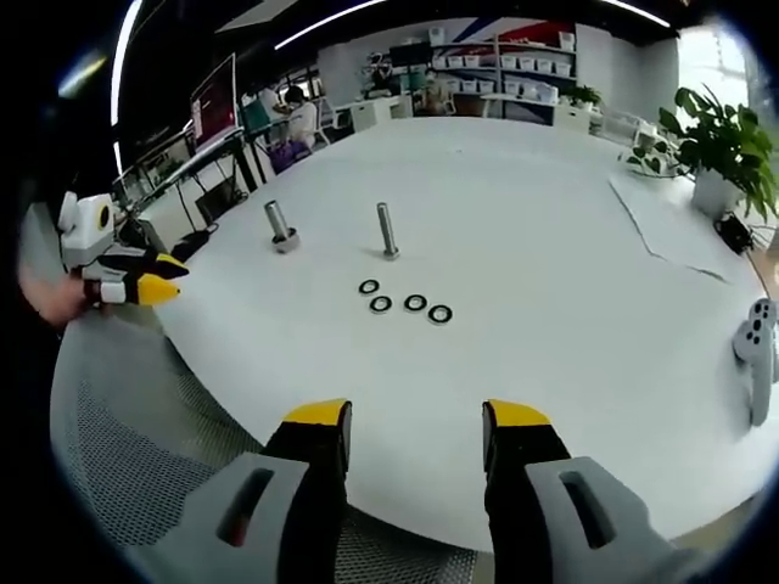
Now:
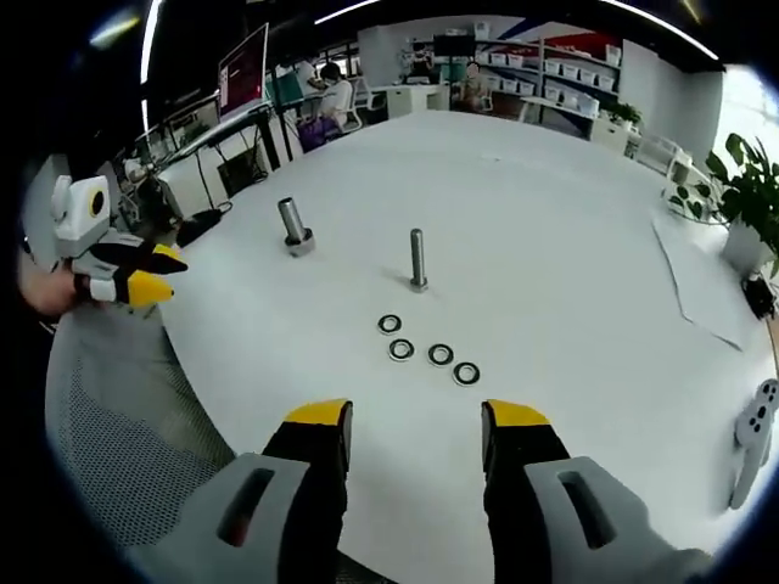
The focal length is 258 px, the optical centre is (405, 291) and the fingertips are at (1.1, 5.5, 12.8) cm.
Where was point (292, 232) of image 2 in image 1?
[278, 231]
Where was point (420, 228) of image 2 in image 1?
[386, 202]
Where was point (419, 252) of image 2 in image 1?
[387, 223]
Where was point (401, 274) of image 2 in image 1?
[375, 248]
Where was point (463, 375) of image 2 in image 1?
[437, 316]
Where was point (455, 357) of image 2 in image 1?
[429, 303]
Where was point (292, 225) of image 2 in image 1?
[278, 225]
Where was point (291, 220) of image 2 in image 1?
[277, 220]
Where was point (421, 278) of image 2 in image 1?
[392, 247]
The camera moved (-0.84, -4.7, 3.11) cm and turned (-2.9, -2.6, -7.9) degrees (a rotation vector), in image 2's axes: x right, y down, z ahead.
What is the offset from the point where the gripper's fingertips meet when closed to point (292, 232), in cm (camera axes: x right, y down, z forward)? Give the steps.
In image 1: (278, 231)
Lens distortion: too large to triangulate
Estimated depth ≈ 26.8 cm
Right of the camera ≈ -12.9 cm
Down from the camera ≈ -6.7 cm
Offset = (right, down, depth) - fingertips = (-12.9, -6.7, 26.8) - (1.1, 5.5, 12.8) = (-14.0, -12.2, 14.0) cm
Between the fingers? no
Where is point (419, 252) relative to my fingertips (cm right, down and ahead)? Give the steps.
In image 1: (387, 223)
Lens distortion: small
Corrected for the turn = (387, 223) rotated by (2.9, 2.6, 7.9) degrees = (409, 208)
Disparity in y = 208 - 252 = -44 px
Pixels from centre = 208 - 291 = -83 px
Depth = (focal length × move down - pixels from centre × move ahead) / disparity = (258 × (-4.7) - (-83) × 3.11) / (-44) = (-1212.6 - (-258.13)) / (-44) = -954.47 / (-44) = 21.7 cm
Right of the camera = (x - centre x) × depth / focal length = (419 - 405) × 21.7 / 258 = 1.2 cm
Down from the camera = (y - centre y) × depth / focal length = (252 - 291) × 21.7 / 258 = -3.3 cm
Offset = (right, down, depth) - fingertips = (1.2, -3.3, 21.7) - (1.1, 5.5, 12.8) = (0.1, -8.8, 8.9) cm
Between the fingers? no
